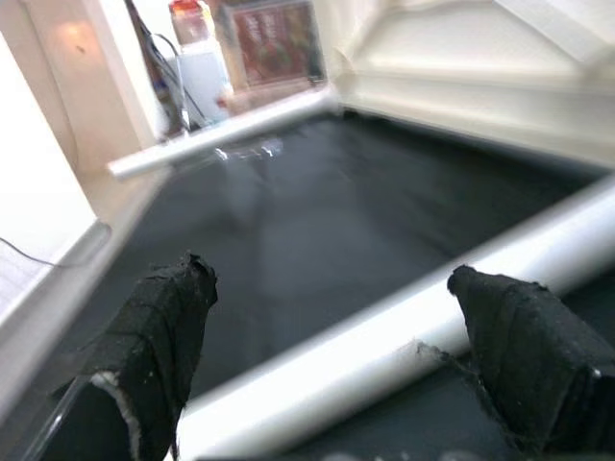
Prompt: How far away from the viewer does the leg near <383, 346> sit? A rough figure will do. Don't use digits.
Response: One hundred eighty-five millimetres

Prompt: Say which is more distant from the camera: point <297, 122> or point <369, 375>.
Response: Point <297, 122>

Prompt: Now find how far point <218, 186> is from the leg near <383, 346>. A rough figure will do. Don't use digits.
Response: Three hundred twenty-two millimetres

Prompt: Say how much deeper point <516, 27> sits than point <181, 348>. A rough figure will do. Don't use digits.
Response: Two hundred forty-eight millimetres

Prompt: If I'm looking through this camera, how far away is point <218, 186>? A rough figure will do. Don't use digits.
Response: Four hundred fifty-four millimetres

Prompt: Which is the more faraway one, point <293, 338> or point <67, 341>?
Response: Point <67, 341>

